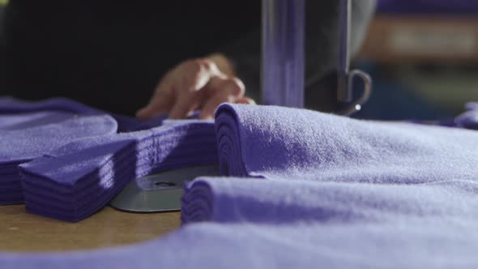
Operator: how much deeper in the frame is the metal base plate located at 160,190 than the point at 224,194
Measure in centimeters.
Robot: Behind the point at 224,194, at a greater camera distance, sits the metal base plate located at 160,190, by 17.3 cm.
Operator: Find the depth of the point at 79,171. Measure in centimeters.
Robot: Relative to the camera, the point at 79,171 sits at a depth of 78.4 cm.
Operator: Give an estimate of the distance between the metal base plate located at 160,190 and the point at 224,194. Measure in centimeters.
Robot: A string stretched from the metal base plate located at 160,190 to the point at 224,194 would measure 18.5 cm.
Operator: The point at 360,177: more than 30 cm from the lens or not?
Robot: Yep
Operator: What depth would a depth sensor at the camera report for the point at 450,191 in centimeters?
Robot: Looking through the camera, the point at 450,191 is about 76.8 cm away.
Operator: how far away is the point at 360,177 from the point at 450,191
Measure in centimeters.
Robot: The 3D distance between the point at 450,191 and the point at 360,177 comes to 8.1 cm.
